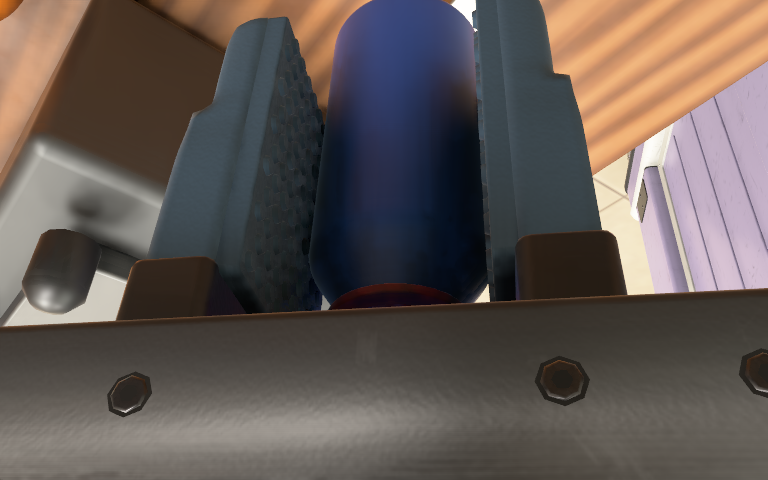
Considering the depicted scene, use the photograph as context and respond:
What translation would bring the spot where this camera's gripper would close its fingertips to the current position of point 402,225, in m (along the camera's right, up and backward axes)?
(0.000, -0.027, 0.024)

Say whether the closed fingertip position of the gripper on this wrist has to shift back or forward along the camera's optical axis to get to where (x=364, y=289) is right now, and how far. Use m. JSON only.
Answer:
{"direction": "back", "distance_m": 0.026}

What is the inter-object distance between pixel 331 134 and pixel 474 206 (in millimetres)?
31

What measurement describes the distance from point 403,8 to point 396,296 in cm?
6.3

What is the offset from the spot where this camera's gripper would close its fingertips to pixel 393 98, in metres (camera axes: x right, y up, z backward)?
(-0.001, -0.004, 0.009)

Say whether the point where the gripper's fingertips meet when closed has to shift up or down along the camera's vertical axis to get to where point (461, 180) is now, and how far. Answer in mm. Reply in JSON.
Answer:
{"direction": "down", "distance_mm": 19}

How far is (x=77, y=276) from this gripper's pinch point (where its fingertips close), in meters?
0.183

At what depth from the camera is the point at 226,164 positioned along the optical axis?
9.5cm

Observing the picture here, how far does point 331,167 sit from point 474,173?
2.5 cm

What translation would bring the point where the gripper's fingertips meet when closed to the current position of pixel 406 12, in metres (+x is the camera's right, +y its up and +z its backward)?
(0.002, 0.016, -0.005)

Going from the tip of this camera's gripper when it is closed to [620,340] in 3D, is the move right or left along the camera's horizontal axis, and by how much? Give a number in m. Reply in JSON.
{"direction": "right", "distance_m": 0.020}

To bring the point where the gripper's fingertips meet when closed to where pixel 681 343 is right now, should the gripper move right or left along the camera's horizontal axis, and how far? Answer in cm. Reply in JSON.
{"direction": "right", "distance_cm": 2.5}

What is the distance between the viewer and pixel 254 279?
3.58 inches

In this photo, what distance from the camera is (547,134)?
89mm

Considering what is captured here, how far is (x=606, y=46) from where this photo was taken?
322 millimetres

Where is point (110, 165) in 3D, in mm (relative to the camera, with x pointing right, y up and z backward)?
(-106, 29, -262)

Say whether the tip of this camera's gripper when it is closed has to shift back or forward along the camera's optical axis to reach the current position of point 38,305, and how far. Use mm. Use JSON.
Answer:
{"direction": "forward", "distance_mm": 128}

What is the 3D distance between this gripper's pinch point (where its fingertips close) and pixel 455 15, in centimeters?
2.3

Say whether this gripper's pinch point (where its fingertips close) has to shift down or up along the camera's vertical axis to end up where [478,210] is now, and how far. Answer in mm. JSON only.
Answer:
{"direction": "down", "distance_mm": 24}

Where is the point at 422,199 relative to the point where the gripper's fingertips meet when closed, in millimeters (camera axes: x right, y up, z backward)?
(4, -23, 22)
